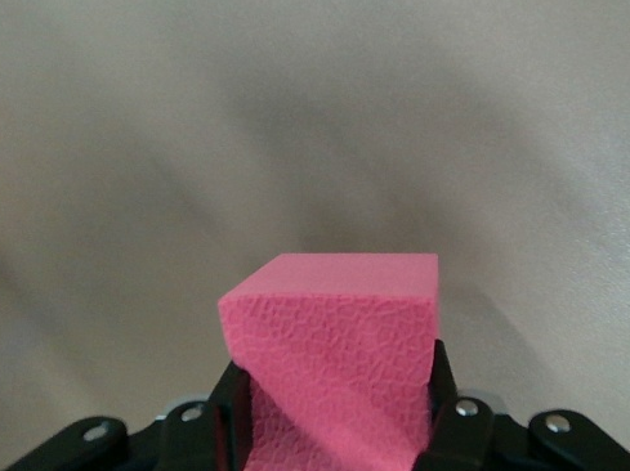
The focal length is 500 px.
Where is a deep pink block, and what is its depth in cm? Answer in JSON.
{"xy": [330, 331], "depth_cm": 13.1}
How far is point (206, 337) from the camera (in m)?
0.25
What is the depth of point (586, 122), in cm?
20.3
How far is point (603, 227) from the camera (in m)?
0.20
